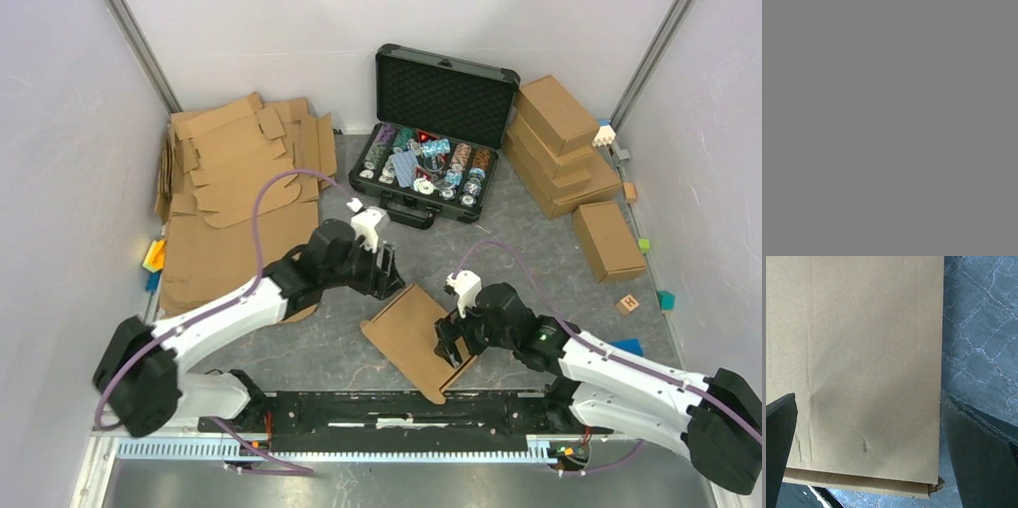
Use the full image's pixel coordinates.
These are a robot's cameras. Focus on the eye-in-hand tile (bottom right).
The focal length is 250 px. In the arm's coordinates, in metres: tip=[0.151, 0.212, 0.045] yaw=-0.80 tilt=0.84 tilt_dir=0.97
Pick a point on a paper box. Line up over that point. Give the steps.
Paper box: at (823, 341)
Spot straight below the gripper: (870, 396)
Offset right in the image ≈ -0.030 m
Offset up in the image ≈ 0.034 m
Image right, in the arm's axes = (cos(yaw), sin(yaw)) = (cos(-0.80), sin(-0.80)) = (0.697, -0.717)
Image up, in the arm's axes = (-sin(yaw), cos(yaw)) = (0.717, 0.697)
Move = offset right * image right + offset up * image up = -0.030 * (0.697, -0.717) + 0.034 * (0.717, 0.697) = (0.003, 0.045) m
Target = tip + move = (0.151, 0.212) + (0.003, 0.045) = (0.154, 0.257) m
Distance to move = sqrt(0.003^2 + 0.045^2) = 0.045 m
Lined up to begin with (within 0.02 m)? 0.045 >= 0.02, so no
